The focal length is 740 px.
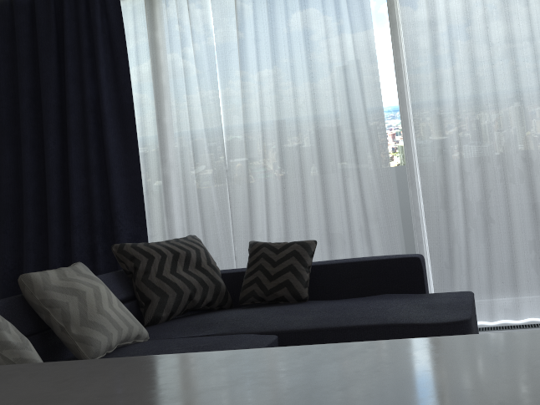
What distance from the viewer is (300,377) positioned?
476mm

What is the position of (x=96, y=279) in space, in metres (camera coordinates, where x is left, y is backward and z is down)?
(0.76, -3.37, 0.33)

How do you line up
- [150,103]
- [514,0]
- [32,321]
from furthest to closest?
[150,103]
[514,0]
[32,321]

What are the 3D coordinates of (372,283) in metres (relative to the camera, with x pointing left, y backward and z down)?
(-0.57, -4.12, 0.45)

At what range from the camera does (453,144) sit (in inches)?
180

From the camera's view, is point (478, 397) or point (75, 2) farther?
point (75, 2)

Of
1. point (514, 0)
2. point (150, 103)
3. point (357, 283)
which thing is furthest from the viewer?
point (150, 103)

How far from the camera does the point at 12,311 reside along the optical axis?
3080 millimetres

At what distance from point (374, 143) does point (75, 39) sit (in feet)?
7.43

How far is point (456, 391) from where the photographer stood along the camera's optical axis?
1.31ft

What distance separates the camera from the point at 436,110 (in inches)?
179

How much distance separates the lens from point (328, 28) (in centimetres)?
479

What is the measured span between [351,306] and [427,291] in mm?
633

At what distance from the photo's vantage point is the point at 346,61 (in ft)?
15.5

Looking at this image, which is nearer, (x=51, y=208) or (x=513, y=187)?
(x=513, y=187)

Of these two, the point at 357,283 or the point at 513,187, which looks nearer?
the point at 357,283

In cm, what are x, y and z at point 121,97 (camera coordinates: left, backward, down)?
(103, -518, -74)

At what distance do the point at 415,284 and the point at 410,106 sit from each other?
1291mm

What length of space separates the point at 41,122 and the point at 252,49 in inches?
64.3

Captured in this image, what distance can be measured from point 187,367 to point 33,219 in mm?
5061

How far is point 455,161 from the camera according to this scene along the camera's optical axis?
4582mm

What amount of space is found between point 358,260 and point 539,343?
12.1ft

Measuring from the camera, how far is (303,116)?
4.89m
